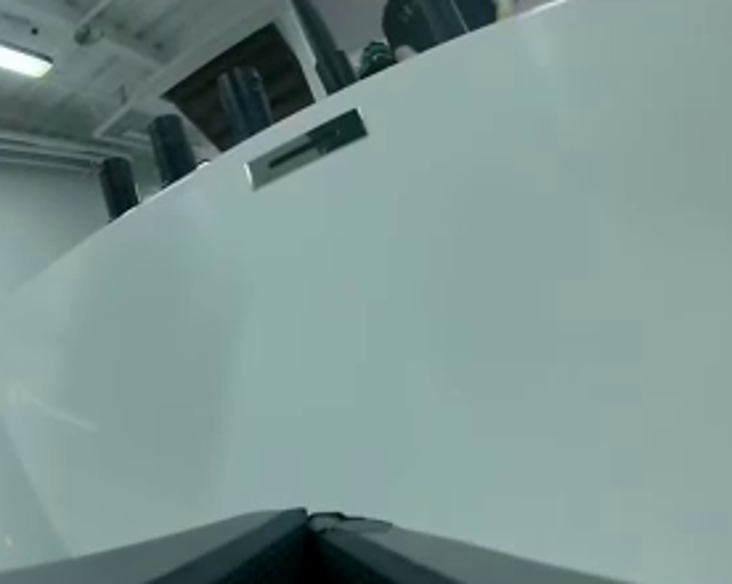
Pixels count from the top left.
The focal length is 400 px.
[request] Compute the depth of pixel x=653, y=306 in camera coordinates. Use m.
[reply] 0.26 meters.
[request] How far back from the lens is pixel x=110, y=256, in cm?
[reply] 39 centimeters.
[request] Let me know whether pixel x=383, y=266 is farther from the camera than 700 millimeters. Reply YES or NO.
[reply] NO.
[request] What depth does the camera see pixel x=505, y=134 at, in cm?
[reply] 28 centimeters.
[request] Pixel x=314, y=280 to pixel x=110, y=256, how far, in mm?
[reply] 254 millimeters.
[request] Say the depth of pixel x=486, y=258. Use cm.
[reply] 29 centimeters.
